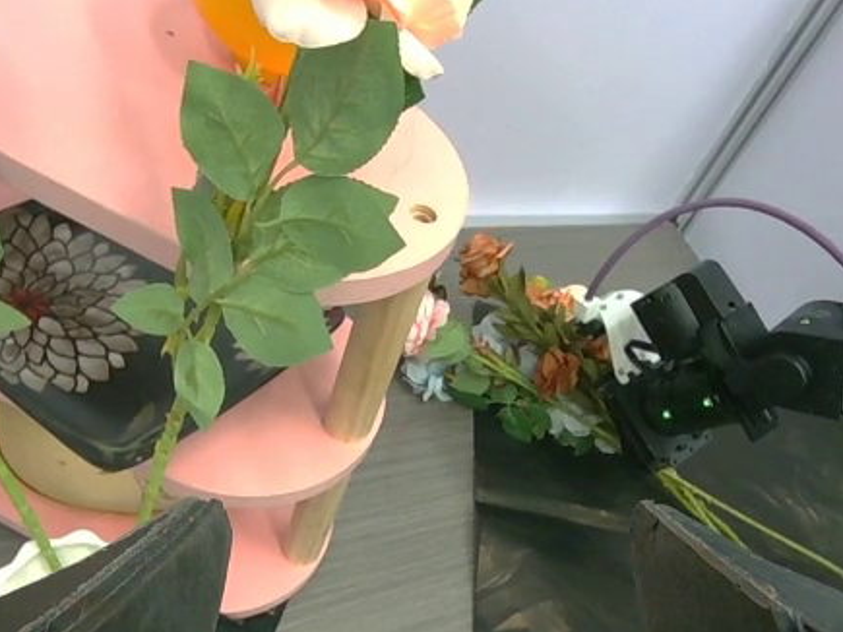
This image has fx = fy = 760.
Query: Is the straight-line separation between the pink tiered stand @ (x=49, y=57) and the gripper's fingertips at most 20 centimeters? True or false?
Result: False.
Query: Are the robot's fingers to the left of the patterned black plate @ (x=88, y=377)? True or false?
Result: False.
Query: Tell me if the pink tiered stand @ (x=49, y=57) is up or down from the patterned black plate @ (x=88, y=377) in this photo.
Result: Up.
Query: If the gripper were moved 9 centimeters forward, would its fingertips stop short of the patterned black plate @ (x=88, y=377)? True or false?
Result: True.
